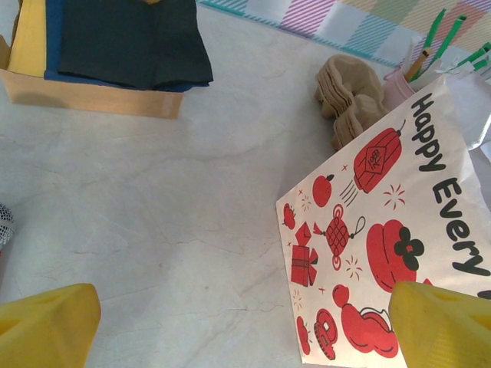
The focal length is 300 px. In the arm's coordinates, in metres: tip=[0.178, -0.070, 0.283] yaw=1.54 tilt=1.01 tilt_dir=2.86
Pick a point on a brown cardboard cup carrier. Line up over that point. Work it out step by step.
Brown cardboard cup carrier: at (26, 90)
Spot straight below the gripper: (146, 337)
Offset right in the image: about -0.179 m
Offset up in the image: about 0.258 m
Image right, in the arm's axes = (cos(yaw), sin(yaw)) = (cos(1.54), sin(1.54)) = (0.031, 1.000)
Image up, in the arm's axes = (-sin(yaw), cos(yaw)) = (-1.000, 0.031)
Move = offset right * image right + offset up * image up = -0.179 * (0.031, 1.000) + 0.258 * (-1.000, 0.031) = (-0.264, -0.171) m
Goal = tip + move = (0.178, -0.070) + (-0.264, -0.171) = (-0.086, -0.241) m
Length of the move = sqrt((-0.264)^2 + (-0.171)^2) = 0.315 m
Lined up already (within 0.02 m)? 0.315 >= 0.02, so no
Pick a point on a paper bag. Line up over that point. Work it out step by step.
Paper bag: at (393, 211)
Spot straight below the gripper: (146, 337)
Offset right in the image: about 0.157 m
Offset up in the image: about 0.083 m
Image right, in the arm's axes = (cos(yaw), sin(yaw)) = (cos(1.54), sin(1.54)) = (0.031, 1.000)
Image up, in the arm's axes = (-sin(yaw), cos(yaw)) = (-1.000, 0.031)
Move = offset right * image right + offset up * image up = 0.157 * (0.031, 1.000) + 0.083 * (-1.000, 0.031) = (-0.078, 0.160) m
Goal = tip + move = (0.178, -0.070) + (-0.078, 0.160) = (0.100, 0.090) m
Length of the move = sqrt((-0.078)^2 + 0.160^2) = 0.178 m
Lined up already (within 0.02 m)? 0.178 >= 0.02, so no
